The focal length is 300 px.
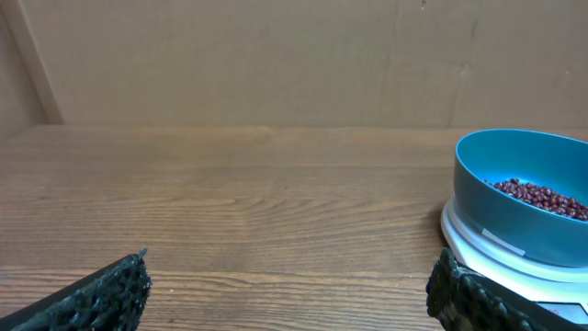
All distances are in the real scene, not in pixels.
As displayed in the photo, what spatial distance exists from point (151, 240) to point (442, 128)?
56.2 centimetres

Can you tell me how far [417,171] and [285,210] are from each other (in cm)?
22.3

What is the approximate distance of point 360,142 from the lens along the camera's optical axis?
55.1cm

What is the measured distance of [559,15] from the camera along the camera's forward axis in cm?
51.2

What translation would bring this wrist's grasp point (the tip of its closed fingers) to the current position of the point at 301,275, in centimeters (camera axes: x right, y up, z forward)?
(0.8, -7.3, 19.8)

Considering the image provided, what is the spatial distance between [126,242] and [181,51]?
373 millimetres

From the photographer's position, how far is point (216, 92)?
0.593m

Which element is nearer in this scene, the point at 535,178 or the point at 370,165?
the point at 535,178

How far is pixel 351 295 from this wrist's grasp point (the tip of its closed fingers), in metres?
0.205

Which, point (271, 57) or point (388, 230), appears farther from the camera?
point (271, 57)

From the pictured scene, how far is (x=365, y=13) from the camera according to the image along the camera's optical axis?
517 mm

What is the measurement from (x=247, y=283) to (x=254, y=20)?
1.451 ft

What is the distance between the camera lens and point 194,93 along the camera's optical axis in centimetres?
59.4

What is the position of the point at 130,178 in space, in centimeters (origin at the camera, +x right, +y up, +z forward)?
(-24.7, -1.8, 44.7)

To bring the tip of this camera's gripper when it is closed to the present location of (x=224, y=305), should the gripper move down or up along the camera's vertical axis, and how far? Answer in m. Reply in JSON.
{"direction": "down", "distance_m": 0.091}

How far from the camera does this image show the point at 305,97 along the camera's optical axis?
0.595 metres

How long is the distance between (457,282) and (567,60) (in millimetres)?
694

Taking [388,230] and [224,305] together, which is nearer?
[224,305]

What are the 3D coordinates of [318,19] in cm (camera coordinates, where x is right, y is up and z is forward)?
(4.2, 25.8, 52.3)

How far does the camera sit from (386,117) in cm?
61.3

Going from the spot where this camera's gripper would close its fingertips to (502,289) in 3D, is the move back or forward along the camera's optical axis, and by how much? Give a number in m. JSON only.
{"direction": "back", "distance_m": 0.023}

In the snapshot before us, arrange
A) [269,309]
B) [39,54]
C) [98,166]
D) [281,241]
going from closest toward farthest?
1. [269,309]
2. [281,241]
3. [98,166]
4. [39,54]

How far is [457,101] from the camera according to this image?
1.946ft

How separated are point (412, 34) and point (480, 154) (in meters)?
0.292

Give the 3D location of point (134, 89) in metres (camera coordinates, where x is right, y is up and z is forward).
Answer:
(-0.321, 0.154, 0.594)

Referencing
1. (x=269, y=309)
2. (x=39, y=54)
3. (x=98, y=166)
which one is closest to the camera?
(x=269, y=309)

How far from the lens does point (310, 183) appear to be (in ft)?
1.427
